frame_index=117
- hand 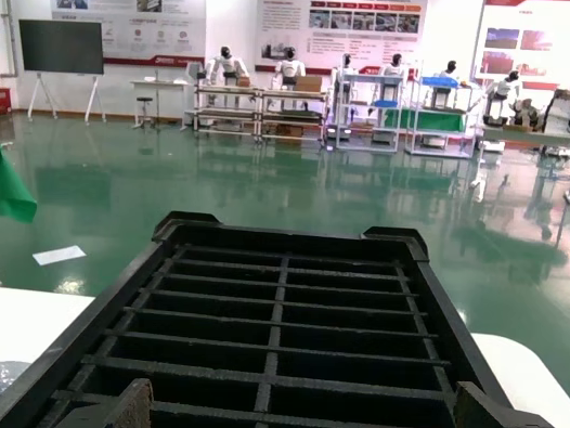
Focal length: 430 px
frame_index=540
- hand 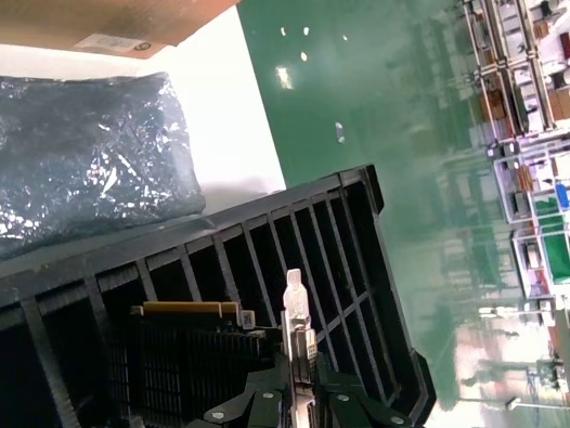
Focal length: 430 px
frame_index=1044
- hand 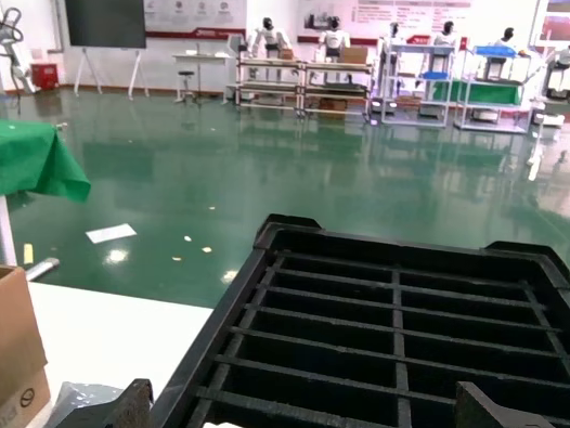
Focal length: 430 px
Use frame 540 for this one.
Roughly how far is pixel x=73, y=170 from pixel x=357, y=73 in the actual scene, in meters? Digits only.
2.18

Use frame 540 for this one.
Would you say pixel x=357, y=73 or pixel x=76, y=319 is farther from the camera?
pixel x=357, y=73

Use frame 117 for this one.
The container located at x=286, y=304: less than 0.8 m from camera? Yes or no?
yes

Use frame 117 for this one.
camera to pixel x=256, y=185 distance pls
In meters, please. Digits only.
4.15

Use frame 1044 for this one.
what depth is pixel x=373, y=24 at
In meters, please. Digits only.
6.28

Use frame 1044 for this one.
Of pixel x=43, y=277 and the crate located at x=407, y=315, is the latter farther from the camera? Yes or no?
no

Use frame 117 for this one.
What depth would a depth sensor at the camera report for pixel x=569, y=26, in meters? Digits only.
6.16

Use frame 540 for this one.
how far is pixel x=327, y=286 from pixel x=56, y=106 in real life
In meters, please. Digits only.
0.29

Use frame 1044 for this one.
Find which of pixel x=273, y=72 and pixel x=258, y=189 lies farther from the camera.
pixel x=273, y=72

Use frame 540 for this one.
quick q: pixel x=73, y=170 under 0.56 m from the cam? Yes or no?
yes

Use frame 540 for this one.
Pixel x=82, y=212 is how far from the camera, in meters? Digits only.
0.31

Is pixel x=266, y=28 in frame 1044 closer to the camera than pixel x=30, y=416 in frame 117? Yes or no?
no

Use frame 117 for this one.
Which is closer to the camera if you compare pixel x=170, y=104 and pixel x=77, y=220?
pixel x=77, y=220

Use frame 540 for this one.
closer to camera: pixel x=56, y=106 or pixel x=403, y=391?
pixel x=56, y=106

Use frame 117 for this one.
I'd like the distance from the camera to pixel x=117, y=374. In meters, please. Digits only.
0.33

